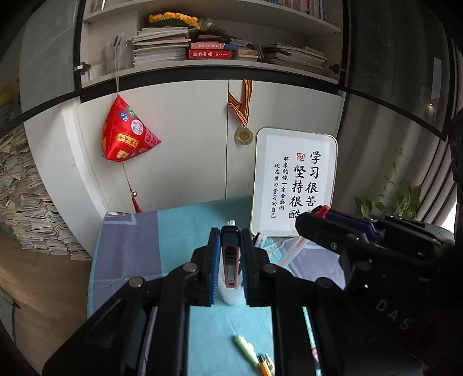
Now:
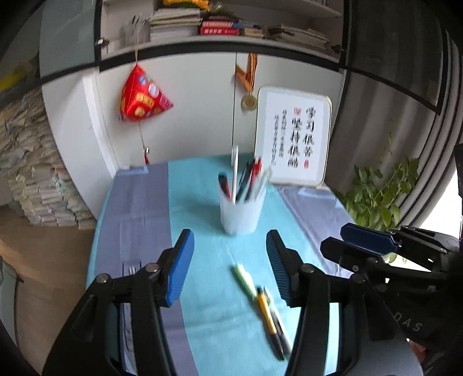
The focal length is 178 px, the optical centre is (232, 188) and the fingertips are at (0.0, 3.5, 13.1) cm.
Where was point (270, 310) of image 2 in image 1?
[271, 372]
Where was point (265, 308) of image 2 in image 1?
[266, 372]
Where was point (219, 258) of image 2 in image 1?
[219, 327]
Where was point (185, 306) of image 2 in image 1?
[191, 370]
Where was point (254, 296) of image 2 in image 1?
[256, 363]
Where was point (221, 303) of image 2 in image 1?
[224, 369]
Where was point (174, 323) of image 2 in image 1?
out of view
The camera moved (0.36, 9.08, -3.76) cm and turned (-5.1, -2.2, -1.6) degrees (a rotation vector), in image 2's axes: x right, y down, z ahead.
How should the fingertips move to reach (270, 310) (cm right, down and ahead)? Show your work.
Same point in image 1: (271, 372)
Lens distortion: too large to triangulate
Depth ≈ 21.2 cm
Right of the camera ≈ 5.6 cm
Down from the camera ≈ 17.8 cm
Offset = (right, down, depth) − fingertips = (5.6, 17.8, 21.2) − (0.0, 3.5, 13.1) = (5.6, 14.3, 8.1) cm
If I closed now, would that point be between the fingertips? no
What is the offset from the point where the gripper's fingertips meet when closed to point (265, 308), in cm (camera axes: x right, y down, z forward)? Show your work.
Same point in image 1: (266, 372)
Lens distortion: too large to triangulate
Depth ≈ 21.2 cm
Right of the camera ≈ 4.7 cm
Down from the camera ≈ 17.3 cm
Offset = (right, down, depth) − fingertips = (4.7, 17.3, 21.2) − (0.0, 3.5, 13.1) = (4.7, 13.8, 8.1) cm
If I closed now, would that point be between the fingertips? no
